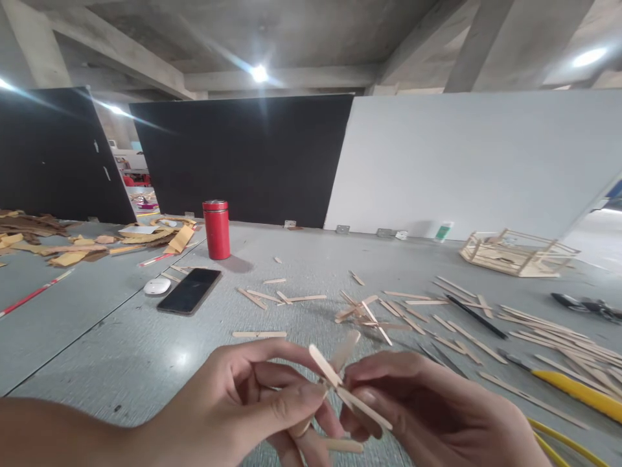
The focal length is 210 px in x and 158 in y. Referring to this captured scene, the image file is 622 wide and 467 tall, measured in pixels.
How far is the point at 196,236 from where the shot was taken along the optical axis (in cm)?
71.8

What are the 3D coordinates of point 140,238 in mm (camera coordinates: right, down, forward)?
(-587, 23, 614)

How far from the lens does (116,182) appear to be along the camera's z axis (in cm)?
62.5

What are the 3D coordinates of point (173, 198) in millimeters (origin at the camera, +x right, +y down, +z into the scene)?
(-631, -217, 856)

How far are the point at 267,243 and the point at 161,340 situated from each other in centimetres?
48.2

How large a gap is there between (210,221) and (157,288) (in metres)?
0.246

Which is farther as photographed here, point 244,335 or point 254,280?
point 254,280

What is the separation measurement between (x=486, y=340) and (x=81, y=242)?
1.059m

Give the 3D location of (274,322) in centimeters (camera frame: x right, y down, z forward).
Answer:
(-6.9, 22.0, 39.2)

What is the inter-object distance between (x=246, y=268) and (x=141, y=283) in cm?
26.0

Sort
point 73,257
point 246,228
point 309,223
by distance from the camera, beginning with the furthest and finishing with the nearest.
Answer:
point 309,223
point 246,228
point 73,257

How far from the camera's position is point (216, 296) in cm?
42.4

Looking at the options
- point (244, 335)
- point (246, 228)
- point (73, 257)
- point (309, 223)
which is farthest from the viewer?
point (309, 223)

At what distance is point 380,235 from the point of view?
0.950m

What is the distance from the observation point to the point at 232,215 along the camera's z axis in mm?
923

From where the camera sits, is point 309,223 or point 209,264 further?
point 309,223

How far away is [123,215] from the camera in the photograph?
70.7cm

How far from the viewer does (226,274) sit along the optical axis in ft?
1.673

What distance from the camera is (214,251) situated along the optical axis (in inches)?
22.08

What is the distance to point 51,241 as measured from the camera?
52.3cm

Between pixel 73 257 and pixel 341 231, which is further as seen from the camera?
pixel 341 231

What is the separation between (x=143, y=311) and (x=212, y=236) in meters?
0.279

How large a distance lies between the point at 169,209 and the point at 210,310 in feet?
2.631
